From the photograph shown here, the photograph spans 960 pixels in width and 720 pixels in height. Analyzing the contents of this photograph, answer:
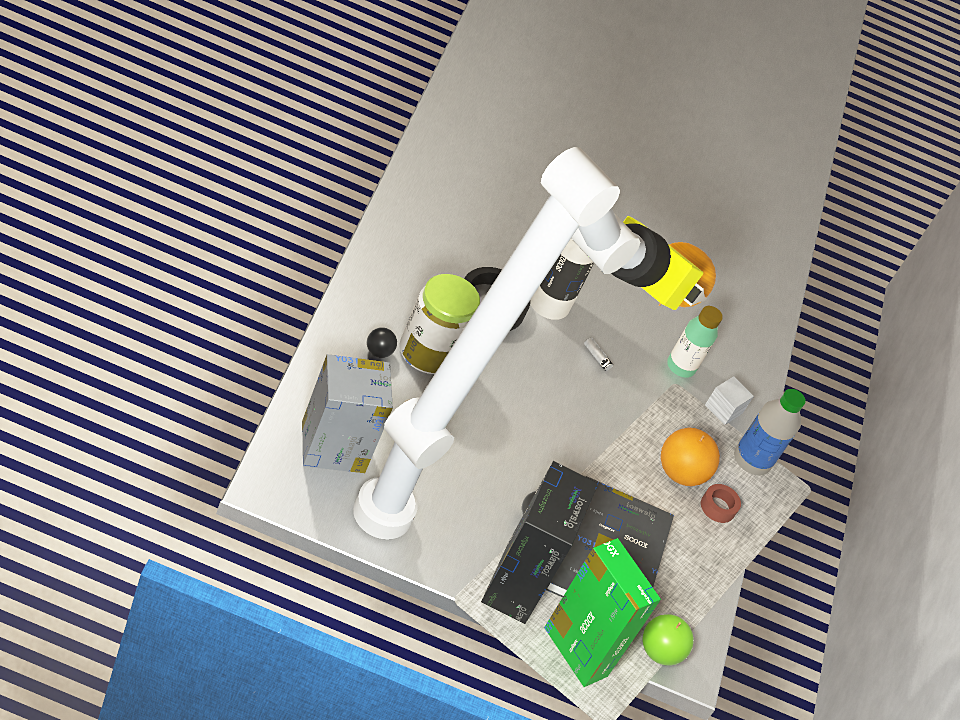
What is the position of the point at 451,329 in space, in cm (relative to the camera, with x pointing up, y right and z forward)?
(3.9, -3.6, 231.4)

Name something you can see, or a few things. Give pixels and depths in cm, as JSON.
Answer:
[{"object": "bottle", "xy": [695, 342], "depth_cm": 247.2}]

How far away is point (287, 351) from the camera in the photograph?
316.8cm

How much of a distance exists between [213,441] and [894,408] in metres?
1.230

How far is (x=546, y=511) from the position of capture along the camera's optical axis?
2.073 m

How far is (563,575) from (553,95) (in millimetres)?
909

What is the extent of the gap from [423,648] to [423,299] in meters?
0.760

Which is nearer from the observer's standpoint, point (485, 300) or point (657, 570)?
point (485, 300)

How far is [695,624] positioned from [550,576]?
0.252 metres

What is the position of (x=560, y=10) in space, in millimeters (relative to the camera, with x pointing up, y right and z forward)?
(570, 131, 2976)

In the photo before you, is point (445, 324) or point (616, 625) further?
point (445, 324)

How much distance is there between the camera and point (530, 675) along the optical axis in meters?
2.891

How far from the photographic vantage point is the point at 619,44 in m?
2.965

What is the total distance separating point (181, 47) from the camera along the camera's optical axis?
11.756ft

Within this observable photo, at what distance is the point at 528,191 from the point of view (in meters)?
2.672

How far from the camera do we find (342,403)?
2.140 metres

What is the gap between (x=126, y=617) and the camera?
107.91 inches

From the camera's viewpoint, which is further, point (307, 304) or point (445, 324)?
point (307, 304)
